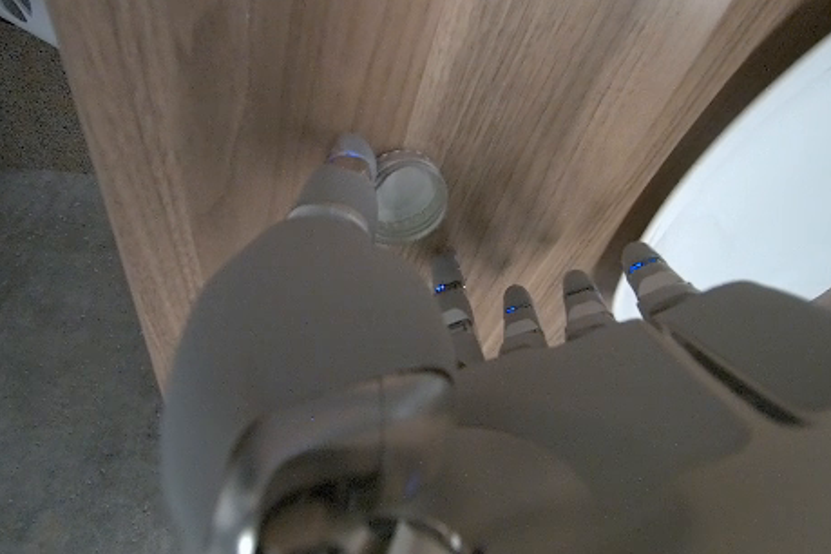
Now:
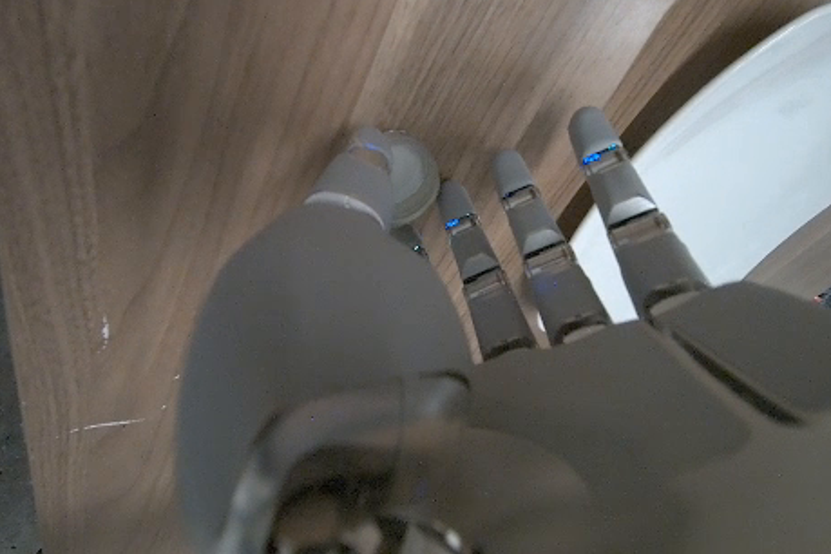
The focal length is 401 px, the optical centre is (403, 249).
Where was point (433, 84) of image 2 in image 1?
[476, 113]
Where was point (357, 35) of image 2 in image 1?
[396, 87]
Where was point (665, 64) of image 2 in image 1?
[745, 38]
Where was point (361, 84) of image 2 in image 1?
[405, 127]
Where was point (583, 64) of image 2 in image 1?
[641, 60]
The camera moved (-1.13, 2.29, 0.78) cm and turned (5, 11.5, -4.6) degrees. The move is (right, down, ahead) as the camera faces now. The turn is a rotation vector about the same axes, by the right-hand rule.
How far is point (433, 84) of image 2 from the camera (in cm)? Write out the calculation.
In image 1: (476, 113)
Lens distortion: small, but non-square pixels can throw off triangulation
Depth ≈ 14.3 cm
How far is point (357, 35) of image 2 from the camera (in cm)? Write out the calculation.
In image 1: (396, 87)
Lens distortion: small, but non-square pixels can throw off triangulation
Depth ≈ 12.6 cm
